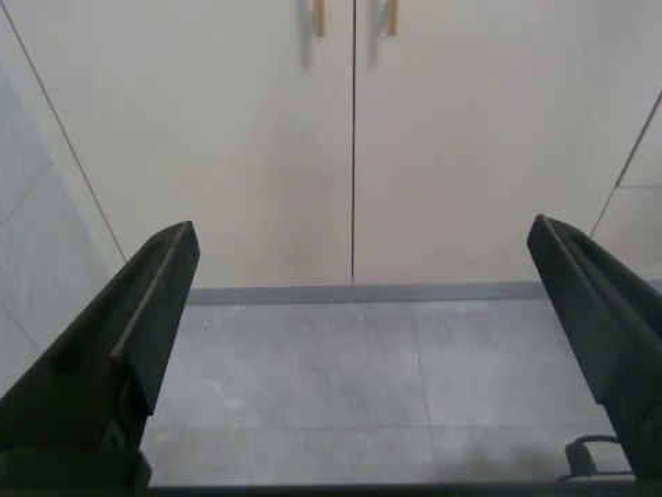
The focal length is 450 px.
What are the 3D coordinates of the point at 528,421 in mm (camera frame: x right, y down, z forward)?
(350, 306, 784)

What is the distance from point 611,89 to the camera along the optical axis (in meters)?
0.592

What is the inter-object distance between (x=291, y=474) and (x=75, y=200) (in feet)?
1.819

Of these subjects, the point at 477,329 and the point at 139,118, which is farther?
the point at 477,329

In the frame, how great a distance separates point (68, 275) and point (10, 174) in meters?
0.176

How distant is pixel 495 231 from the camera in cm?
76.9

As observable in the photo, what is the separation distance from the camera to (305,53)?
0.554 meters

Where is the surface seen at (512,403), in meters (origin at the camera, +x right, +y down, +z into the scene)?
(0.329, 0.282, 0.807)

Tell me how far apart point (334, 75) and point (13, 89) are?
408 millimetres

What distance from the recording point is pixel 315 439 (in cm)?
76.7

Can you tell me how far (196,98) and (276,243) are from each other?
0.904 feet

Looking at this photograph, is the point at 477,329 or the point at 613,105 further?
the point at 477,329

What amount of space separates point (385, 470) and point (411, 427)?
0.288 feet

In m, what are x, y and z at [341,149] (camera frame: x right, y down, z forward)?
(0.015, -0.141, 0.649)

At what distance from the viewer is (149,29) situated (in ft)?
1.739

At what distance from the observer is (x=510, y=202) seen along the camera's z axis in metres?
0.723

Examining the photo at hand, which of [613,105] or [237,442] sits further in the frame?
[237,442]

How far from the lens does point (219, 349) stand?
88.8 cm

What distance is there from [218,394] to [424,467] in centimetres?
38.3

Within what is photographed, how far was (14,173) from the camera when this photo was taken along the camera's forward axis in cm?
56.9

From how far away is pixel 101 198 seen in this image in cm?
69.7
